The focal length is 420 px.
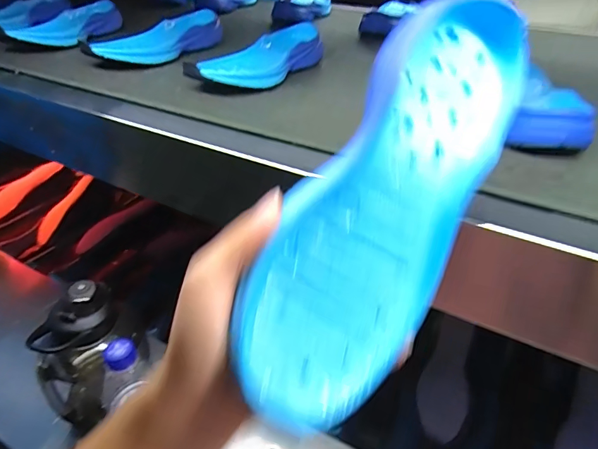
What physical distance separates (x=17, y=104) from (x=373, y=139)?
515 millimetres

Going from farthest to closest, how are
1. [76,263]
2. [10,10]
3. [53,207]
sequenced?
[53,207] → [76,263] → [10,10]

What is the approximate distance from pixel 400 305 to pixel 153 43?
60.2 cm

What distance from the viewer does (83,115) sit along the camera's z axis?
480mm

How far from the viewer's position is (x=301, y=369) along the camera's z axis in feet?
0.67

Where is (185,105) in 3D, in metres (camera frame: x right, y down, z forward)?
(-0.135, -0.142, 0.503)

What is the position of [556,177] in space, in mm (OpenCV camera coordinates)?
(225, -41, 369)

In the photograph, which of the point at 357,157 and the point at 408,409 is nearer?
the point at 357,157

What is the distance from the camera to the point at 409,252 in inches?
9.37

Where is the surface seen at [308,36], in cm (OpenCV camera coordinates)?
(1.5, -28.0, 63.0)

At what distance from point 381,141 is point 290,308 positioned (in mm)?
102

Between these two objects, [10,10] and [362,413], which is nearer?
[362,413]

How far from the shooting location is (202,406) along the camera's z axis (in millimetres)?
194

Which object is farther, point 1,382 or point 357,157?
point 1,382

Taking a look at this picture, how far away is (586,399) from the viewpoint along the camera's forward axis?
0.62 metres

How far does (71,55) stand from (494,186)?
631 millimetres

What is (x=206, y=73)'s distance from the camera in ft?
1.65

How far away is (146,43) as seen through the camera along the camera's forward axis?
651 mm

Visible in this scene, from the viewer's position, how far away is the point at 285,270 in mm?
210

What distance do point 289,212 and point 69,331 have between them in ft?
1.39

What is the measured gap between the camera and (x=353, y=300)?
0.743 ft

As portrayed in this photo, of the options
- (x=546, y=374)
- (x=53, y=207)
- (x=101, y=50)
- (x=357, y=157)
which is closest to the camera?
(x=357, y=157)

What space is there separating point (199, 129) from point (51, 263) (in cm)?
74.2
